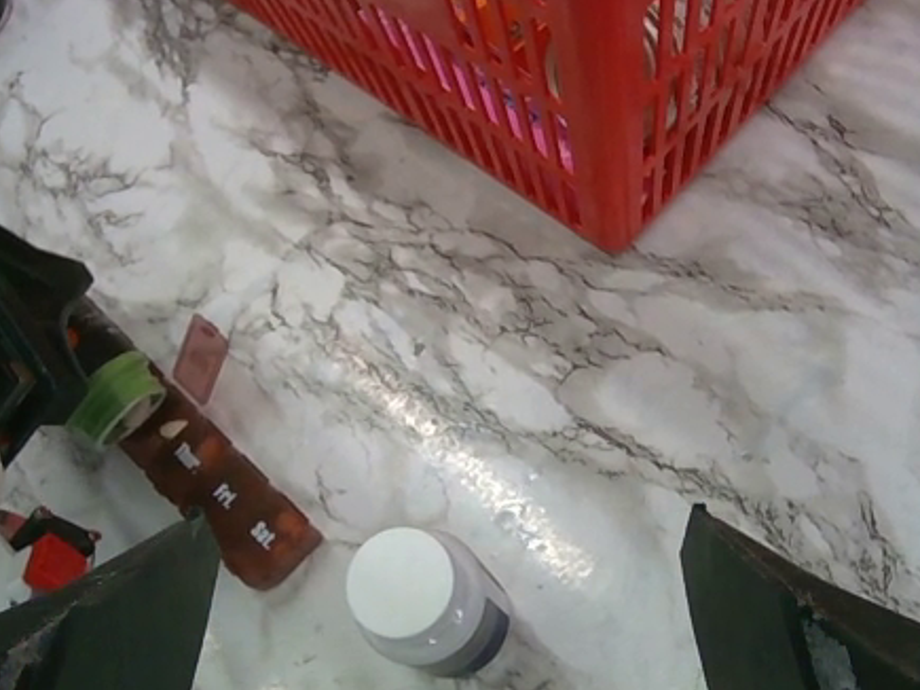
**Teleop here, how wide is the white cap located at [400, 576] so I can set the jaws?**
37mm

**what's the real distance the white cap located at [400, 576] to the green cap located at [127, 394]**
173mm

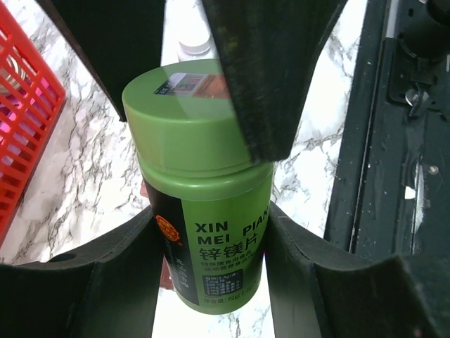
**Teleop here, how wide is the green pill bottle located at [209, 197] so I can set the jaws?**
44mm

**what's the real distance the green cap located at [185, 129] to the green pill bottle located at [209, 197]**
24mm

